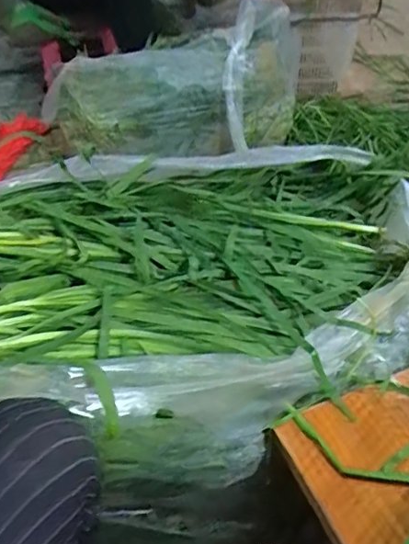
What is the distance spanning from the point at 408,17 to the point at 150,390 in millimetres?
1831

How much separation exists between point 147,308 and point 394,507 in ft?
0.892

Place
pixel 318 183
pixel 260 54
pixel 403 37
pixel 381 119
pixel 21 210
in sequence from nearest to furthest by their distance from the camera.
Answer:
1. pixel 21 210
2. pixel 318 183
3. pixel 260 54
4. pixel 381 119
5. pixel 403 37

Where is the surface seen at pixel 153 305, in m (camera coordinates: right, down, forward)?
(-0.048, 0.032, 0.504)

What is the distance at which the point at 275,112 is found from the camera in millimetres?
1261

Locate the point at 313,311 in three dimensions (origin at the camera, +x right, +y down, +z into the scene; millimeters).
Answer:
(115, 41, 555)

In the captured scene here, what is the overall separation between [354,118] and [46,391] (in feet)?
4.148

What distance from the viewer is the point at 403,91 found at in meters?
1.657

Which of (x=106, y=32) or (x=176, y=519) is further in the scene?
(x=106, y=32)

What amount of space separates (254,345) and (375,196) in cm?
31.6

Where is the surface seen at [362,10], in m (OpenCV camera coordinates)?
(0.425, -0.702, 1.436)

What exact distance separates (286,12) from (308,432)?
3.339 feet

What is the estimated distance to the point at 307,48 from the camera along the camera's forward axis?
4.863ft

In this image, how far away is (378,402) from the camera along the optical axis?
501mm

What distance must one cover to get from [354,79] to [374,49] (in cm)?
11.4

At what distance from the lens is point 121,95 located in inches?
44.58

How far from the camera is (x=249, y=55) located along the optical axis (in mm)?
1153

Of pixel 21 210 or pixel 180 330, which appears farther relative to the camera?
pixel 21 210

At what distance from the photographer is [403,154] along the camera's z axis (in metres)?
1.366

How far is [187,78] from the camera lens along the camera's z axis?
3.701ft

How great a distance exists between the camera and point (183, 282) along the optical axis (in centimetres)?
51.8

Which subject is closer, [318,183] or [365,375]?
[365,375]

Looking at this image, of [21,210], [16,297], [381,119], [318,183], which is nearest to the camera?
[16,297]
